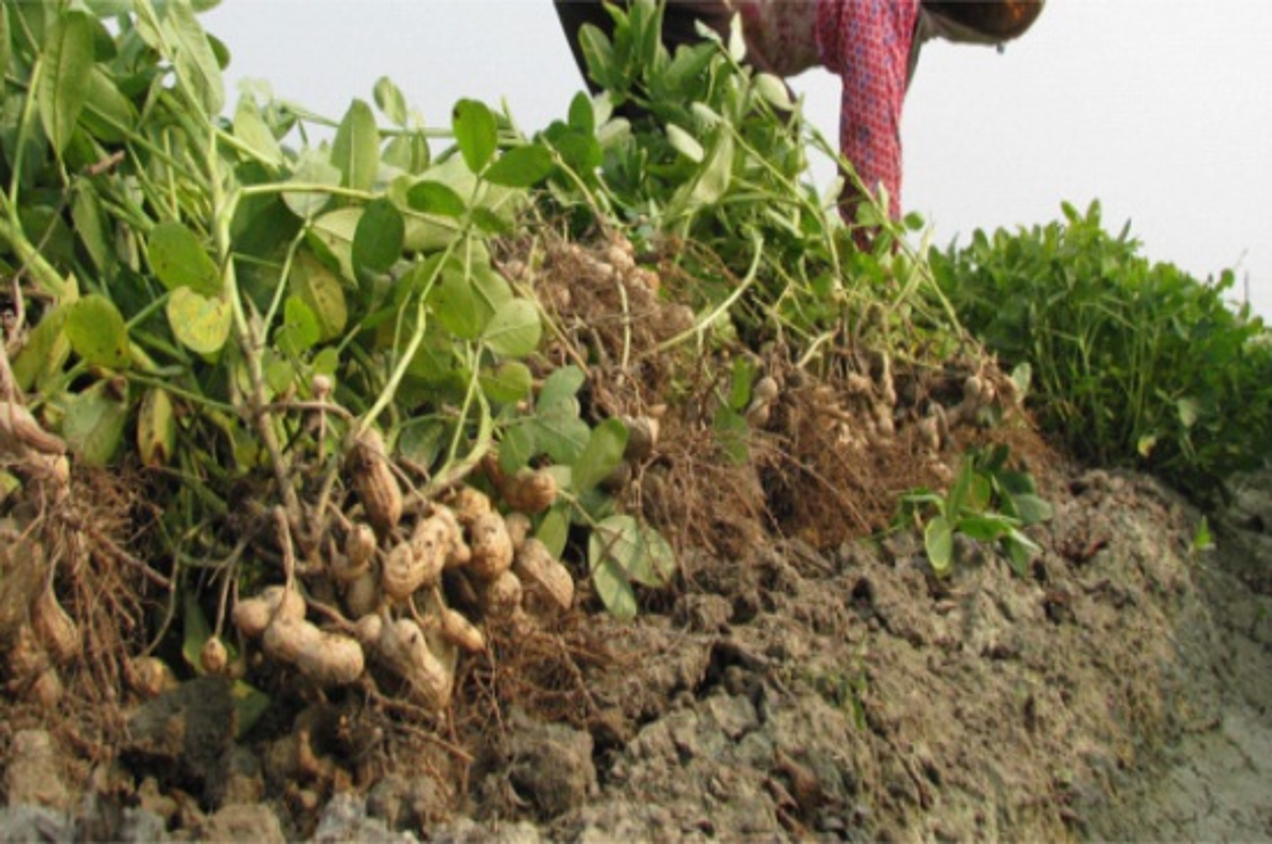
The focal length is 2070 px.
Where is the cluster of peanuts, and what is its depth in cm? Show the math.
Pixel: (410, 583)
Edges: (206, 667), (553, 500)
Size in the image = √((553 - 206)² + (667 - 500)²) = 385 px
True size ≈ 13.5 cm
Distance = focal length × true size / size in the image = 2070 × 13.5 / 385 = 72.6 cm
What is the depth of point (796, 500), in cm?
102.5
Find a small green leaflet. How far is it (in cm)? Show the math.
Pixel: (65, 77)
Edges: (56, 151), (75, 12)
Size in the image = √((75 - 56)² + (151 - 12)²) = 140 px
True size ≈ 5.2 cm
Distance = focal length × true size / size in the image = 2070 × 5.2 / 140 = 76.9 cm
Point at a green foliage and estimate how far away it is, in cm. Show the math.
Pixel: (979, 512)
Edges: (903, 523), (1044, 500)
Size in the image = √((1044 - 903)² + (523 - 500)²) = 143 px
True size ≈ 7.5 cm
Distance = focal length × true size / size in the image = 2070 × 7.5 / 143 = 108.6 cm
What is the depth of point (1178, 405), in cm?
143.7
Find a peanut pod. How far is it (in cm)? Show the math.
Pixel: (375, 482)
Edges: (364, 431), (389, 532)
Size in the image = √((389 - 364)² + (532 - 431)²) = 104 px
True size ≈ 3.7 cm
Distance = focal length × true size / size in the image = 2070 × 3.7 / 104 = 73.6 cm
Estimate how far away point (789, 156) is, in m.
1.18
